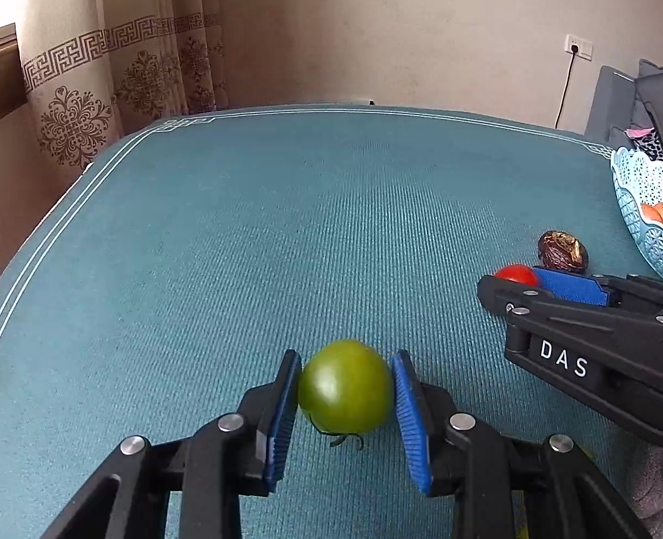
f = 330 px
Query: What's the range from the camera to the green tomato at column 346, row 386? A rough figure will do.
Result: About 0.10 meters.
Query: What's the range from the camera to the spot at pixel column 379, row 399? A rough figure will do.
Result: About 0.10 meters.
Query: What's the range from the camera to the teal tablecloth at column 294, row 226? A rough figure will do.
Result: About 0.23 meters.
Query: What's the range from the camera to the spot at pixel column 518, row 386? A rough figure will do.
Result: About 0.14 meters.
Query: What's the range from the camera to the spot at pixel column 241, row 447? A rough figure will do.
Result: About 0.07 meters.
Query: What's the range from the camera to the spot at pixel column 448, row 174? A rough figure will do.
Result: About 0.28 meters.
